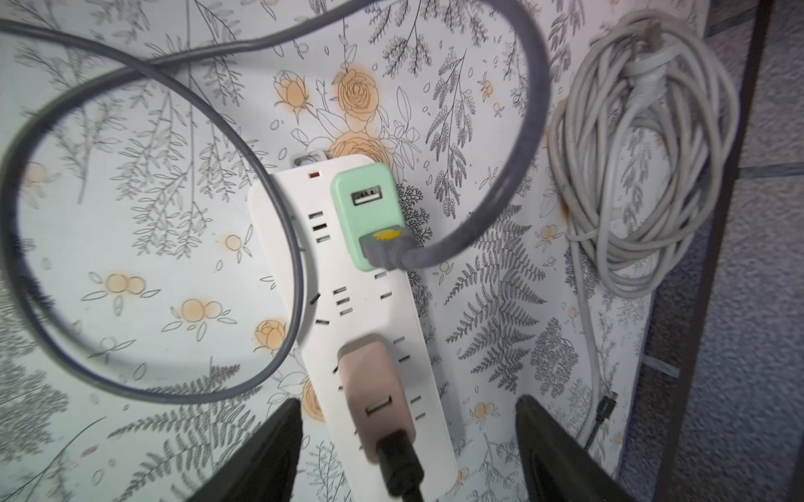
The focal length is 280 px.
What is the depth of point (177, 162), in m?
0.154
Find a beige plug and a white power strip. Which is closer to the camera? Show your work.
Beige plug: at (367, 368), depth: about 13.6 cm
White power strip: at (358, 304), depth: about 16.6 cm
Comparison: 13.6 < 16.6
Closer: beige plug
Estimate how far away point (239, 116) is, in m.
0.161
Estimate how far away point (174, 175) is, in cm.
15.4
